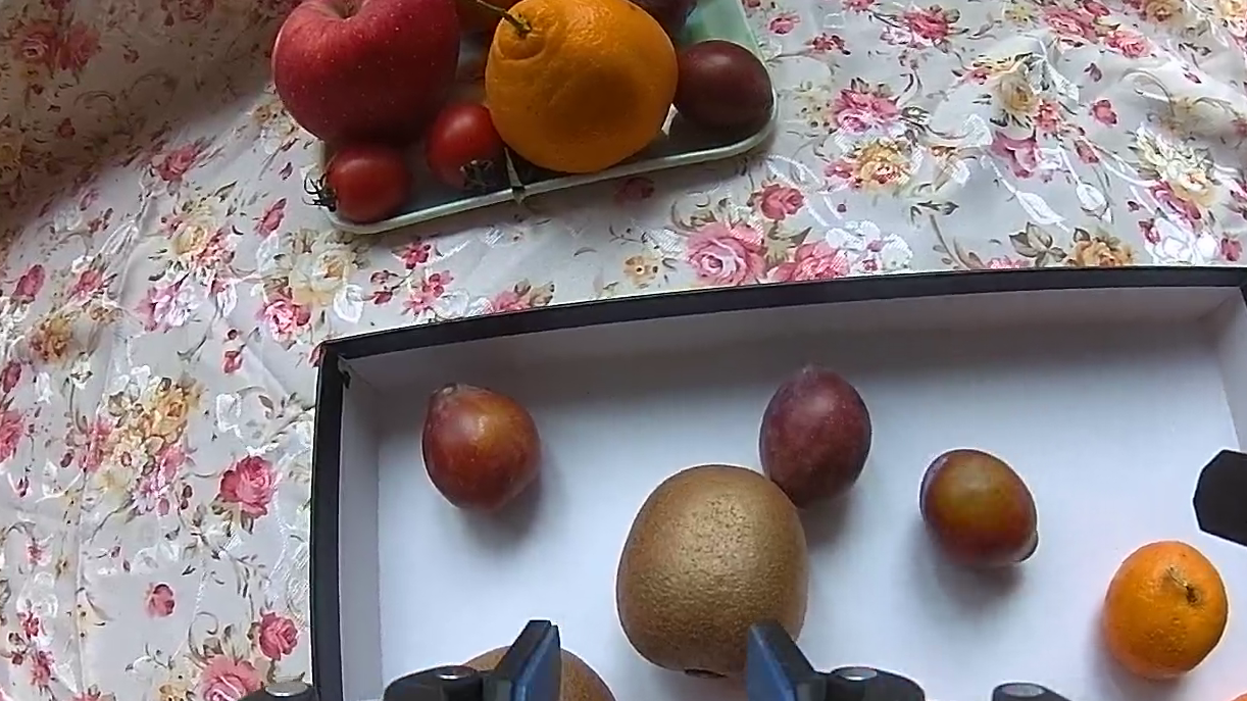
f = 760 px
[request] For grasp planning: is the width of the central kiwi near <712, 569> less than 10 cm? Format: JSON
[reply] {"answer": true}
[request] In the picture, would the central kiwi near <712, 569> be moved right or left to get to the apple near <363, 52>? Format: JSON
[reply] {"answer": "left"}
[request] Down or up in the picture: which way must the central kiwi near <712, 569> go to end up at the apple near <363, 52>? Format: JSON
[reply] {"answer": "up"}
